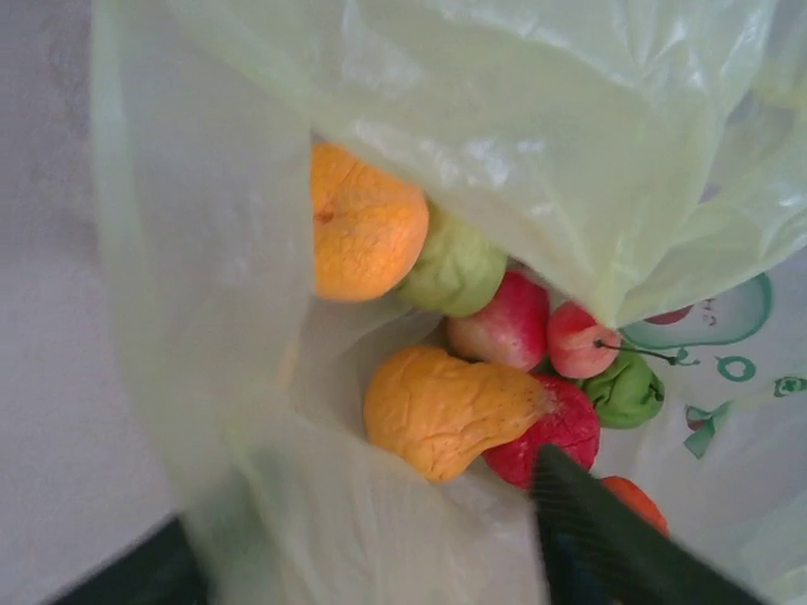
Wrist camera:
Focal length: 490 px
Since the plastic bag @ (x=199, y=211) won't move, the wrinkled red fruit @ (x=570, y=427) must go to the left in the image to meet it.
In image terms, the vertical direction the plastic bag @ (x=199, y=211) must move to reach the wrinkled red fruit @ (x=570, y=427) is down.
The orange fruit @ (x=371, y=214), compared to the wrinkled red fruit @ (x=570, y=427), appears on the left side in the image.
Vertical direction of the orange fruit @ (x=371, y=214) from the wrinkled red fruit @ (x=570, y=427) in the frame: up
